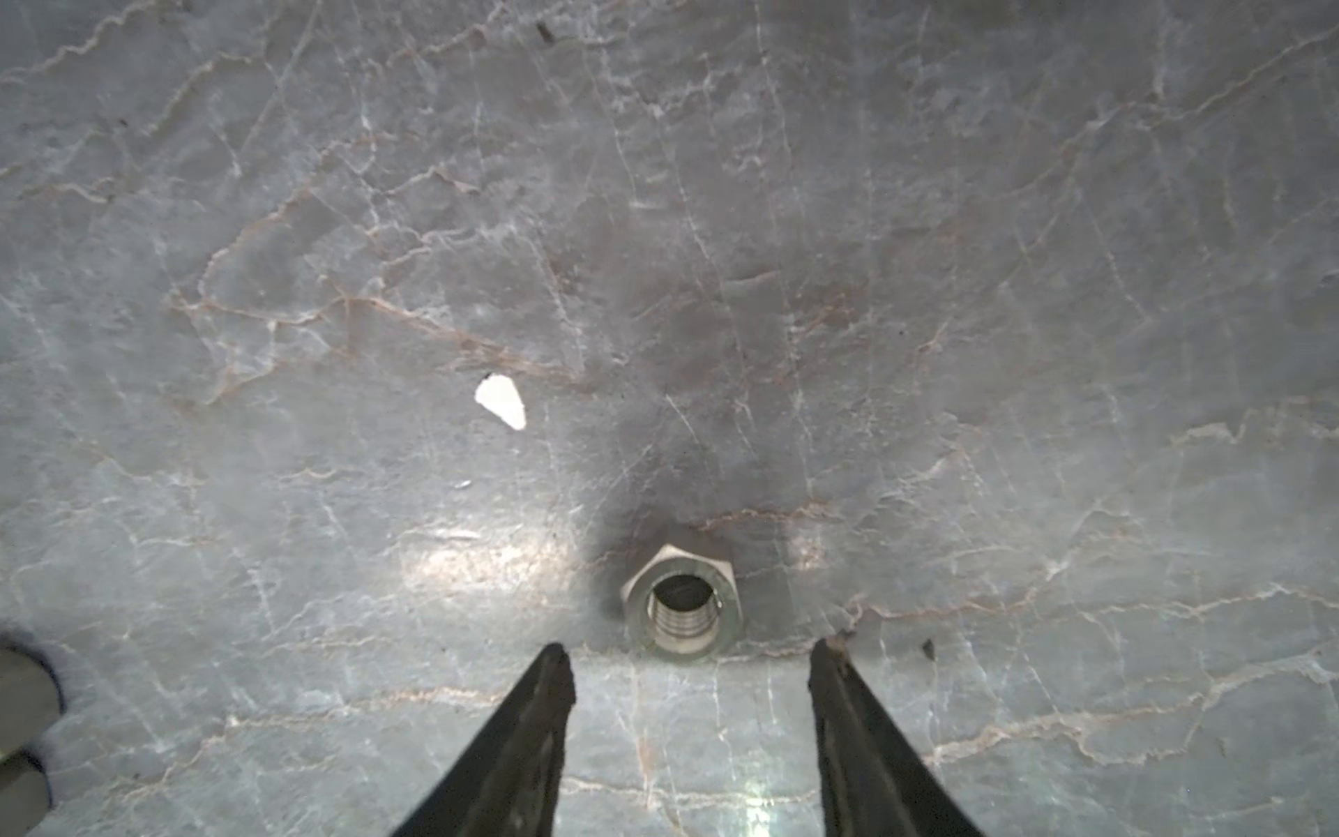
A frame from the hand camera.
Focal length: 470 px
Q1. Is the silver nut's width bigger than 4 centimetres? (Y/N)
A1. N

Q2. I'd like the distance from the camera to the silver nut. Answer in cm.
A2. 10.9

